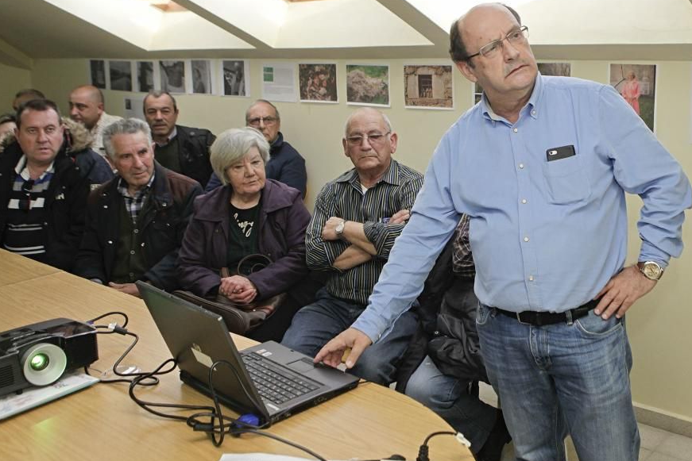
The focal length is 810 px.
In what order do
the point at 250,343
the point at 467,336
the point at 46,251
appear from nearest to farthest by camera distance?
the point at 250,343 → the point at 467,336 → the point at 46,251

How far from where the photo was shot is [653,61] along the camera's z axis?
2909 millimetres

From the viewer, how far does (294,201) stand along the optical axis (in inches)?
129

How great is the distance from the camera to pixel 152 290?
1.85m

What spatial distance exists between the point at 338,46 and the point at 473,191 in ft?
6.86

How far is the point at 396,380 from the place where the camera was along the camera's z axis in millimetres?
2819

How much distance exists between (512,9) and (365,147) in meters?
1.20

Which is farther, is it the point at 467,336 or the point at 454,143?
the point at 467,336

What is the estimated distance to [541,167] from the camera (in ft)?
6.14

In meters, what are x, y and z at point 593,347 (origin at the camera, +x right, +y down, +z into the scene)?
(0.58, 0.28, 1.90)

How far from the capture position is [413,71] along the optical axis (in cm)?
372

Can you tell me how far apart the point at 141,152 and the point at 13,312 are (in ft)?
3.61

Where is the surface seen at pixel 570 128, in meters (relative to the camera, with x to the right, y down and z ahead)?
(0.52, -0.24, 1.87)

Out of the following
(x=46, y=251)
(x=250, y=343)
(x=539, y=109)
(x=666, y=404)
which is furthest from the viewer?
(x=46, y=251)

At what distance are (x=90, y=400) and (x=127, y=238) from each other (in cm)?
180

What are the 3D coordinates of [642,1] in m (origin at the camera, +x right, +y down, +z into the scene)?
(1.04, -0.81, 2.83)

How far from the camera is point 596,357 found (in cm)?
190

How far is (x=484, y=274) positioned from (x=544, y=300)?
7.0 inches

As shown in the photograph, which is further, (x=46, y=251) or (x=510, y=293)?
(x=46, y=251)

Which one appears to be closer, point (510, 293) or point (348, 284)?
point (510, 293)

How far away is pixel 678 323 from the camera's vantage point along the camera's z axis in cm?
305

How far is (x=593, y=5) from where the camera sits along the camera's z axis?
9.75ft

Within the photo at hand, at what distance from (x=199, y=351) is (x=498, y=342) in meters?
0.75
